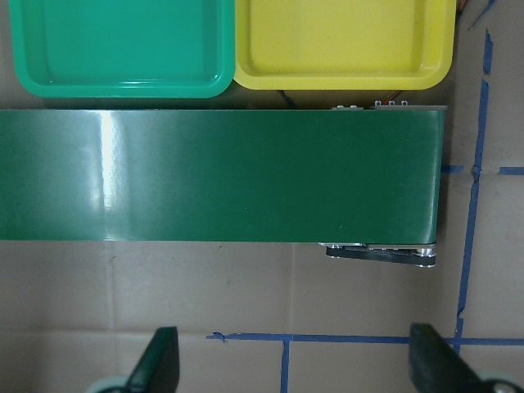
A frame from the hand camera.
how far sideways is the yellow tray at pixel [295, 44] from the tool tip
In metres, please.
right by 0.026 metres
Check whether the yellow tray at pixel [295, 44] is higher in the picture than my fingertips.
yes
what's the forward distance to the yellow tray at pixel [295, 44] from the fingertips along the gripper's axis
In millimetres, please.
324 millimetres
